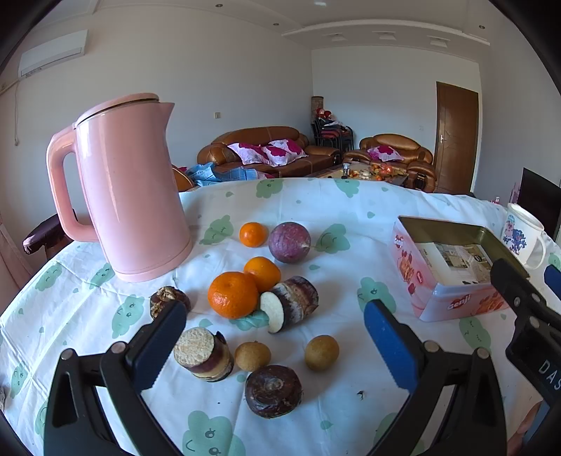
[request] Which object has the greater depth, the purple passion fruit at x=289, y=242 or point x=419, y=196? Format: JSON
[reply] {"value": "point x=419, y=196"}
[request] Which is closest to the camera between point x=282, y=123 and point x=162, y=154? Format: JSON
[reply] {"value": "point x=162, y=154"}
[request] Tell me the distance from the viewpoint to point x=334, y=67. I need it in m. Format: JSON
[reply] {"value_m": 3.26}
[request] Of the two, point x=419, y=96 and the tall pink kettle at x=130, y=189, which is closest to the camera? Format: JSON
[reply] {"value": "tall pink kettle at x=130, y=189"}
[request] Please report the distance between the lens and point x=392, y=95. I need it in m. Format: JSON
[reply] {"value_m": 2.93}
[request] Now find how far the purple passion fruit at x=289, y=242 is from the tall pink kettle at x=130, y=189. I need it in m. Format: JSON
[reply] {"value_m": 0.20}
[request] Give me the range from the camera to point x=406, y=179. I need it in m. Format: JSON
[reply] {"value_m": 1.96}
